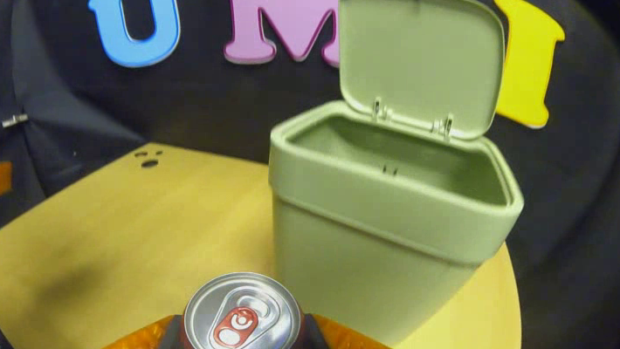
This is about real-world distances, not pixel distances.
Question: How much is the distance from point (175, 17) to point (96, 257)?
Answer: Approximately 23.4 in.

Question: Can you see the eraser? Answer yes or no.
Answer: No.

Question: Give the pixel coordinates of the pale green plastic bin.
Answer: (380, 230)

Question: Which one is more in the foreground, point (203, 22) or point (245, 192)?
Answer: Point (203, 22).

